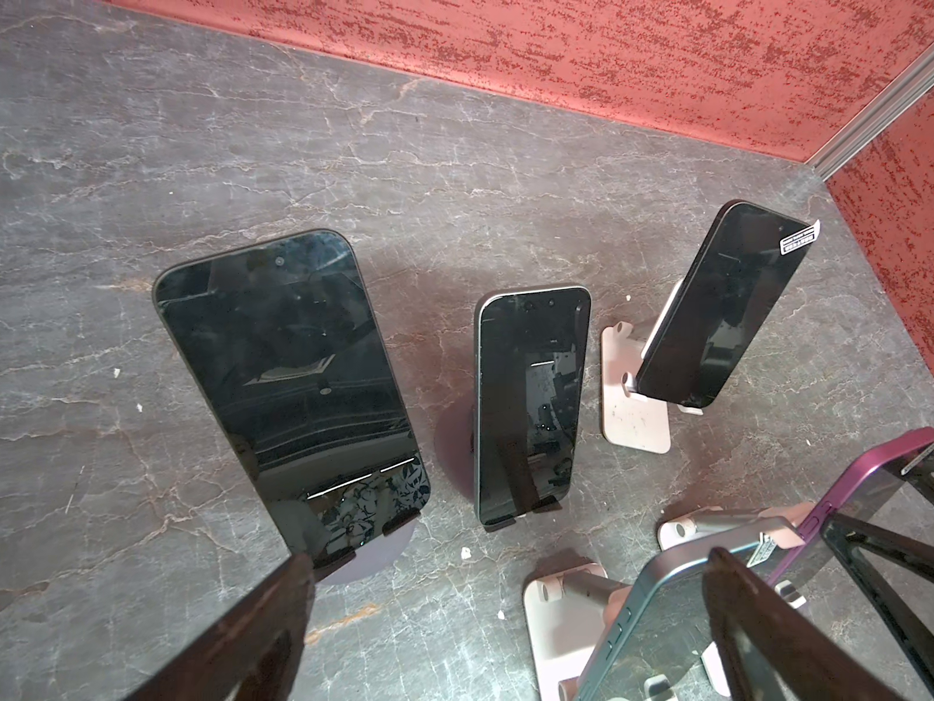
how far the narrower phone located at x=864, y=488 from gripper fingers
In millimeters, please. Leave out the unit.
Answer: 201
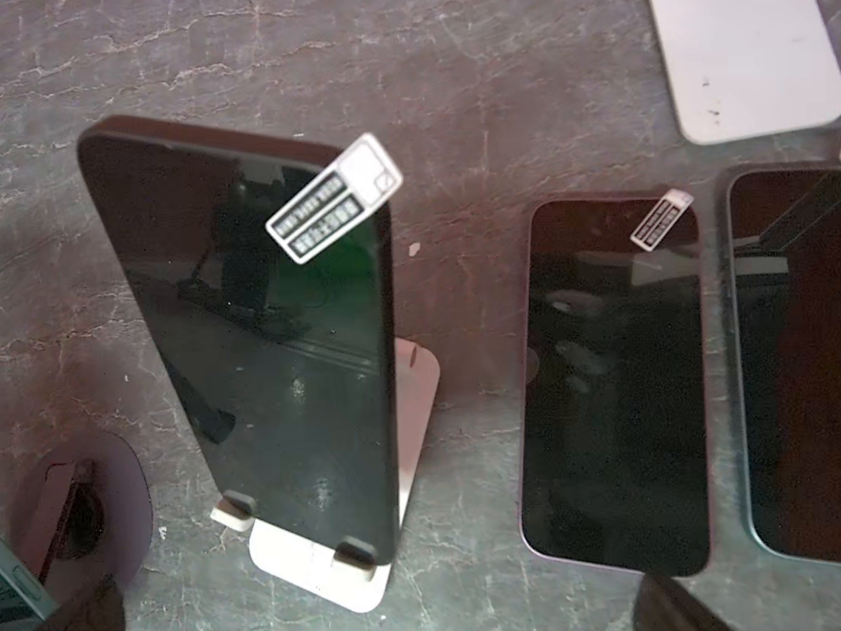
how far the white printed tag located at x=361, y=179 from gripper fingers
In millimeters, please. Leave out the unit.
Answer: 72
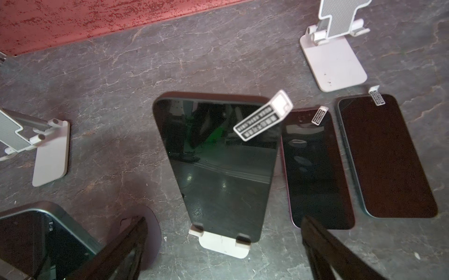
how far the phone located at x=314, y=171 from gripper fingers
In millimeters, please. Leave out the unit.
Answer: 165
